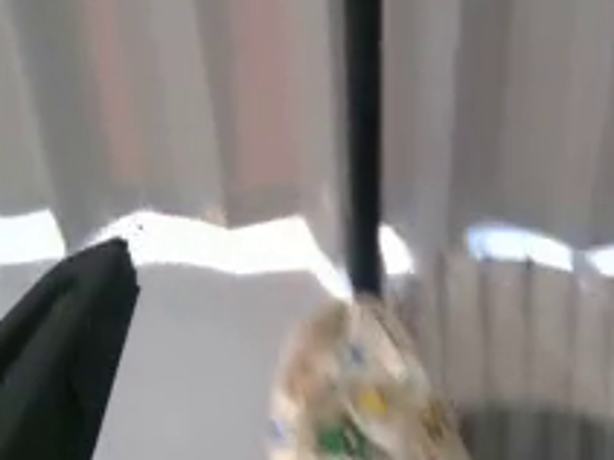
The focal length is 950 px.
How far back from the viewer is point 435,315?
2.434ft

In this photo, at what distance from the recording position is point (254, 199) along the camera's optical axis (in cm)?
143.7

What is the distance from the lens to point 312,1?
1250 mm

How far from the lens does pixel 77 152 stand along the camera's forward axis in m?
1.42

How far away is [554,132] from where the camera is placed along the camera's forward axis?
4.261ft

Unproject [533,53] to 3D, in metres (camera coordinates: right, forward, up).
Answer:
(0.305, 1.248, 0.233)

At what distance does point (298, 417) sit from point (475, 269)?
0.29m

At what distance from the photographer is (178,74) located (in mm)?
1344

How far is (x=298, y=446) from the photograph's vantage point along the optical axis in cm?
49.9

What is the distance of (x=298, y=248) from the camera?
57.34 inches

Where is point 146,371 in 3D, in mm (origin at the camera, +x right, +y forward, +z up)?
(-210, 1290, -192)

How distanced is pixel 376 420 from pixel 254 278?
0.95 m

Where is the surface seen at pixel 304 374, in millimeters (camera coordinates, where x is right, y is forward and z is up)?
(0, 519, -80)

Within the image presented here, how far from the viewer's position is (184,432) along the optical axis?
1199 millimetres
